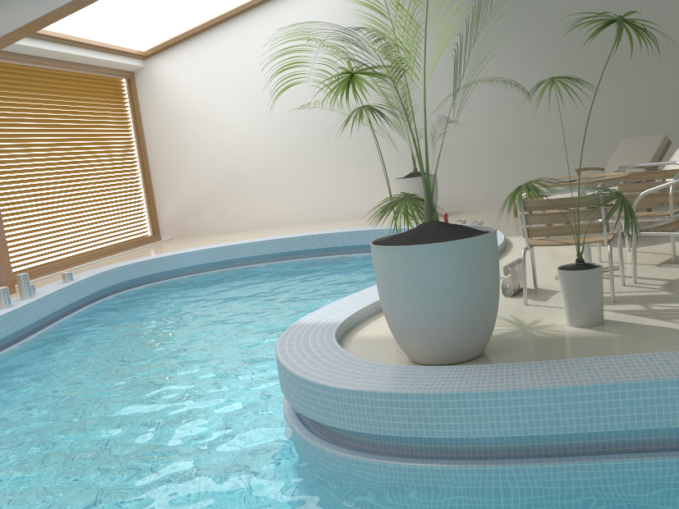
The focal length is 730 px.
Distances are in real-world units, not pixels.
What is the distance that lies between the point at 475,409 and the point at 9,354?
497 cm

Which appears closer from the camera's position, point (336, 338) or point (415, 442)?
point (415, 442)

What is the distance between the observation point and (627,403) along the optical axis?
2.91 metres

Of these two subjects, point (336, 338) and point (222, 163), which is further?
point (222, 163)

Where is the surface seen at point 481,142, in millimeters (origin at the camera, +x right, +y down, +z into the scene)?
(2297, -1812, 11695)

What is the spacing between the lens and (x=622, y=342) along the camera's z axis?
3.66 metres

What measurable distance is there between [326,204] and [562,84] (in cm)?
839

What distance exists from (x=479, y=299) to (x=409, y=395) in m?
0.70

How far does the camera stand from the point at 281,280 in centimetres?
864

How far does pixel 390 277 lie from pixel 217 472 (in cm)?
123

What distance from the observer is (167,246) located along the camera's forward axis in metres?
11.9

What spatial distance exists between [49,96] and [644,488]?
10.3 m

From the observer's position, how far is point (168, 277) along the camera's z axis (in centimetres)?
997

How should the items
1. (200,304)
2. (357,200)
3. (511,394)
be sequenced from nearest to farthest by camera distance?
1. (511,394)
2. (200,304)
3. (357,200)

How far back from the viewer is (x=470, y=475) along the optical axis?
3.01 meters

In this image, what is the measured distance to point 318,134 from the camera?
12.3 m

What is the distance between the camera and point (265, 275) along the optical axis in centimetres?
918

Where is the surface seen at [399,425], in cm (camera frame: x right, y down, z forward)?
(26, 75, 317)

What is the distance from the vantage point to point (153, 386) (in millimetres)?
4947

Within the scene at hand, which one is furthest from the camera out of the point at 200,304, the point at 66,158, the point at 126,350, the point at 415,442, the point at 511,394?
the point at 66,158

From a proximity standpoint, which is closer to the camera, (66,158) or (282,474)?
(282,474)

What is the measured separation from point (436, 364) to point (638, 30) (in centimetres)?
208

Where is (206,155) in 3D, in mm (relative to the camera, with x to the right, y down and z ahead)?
(-2328, -1735, 12808)
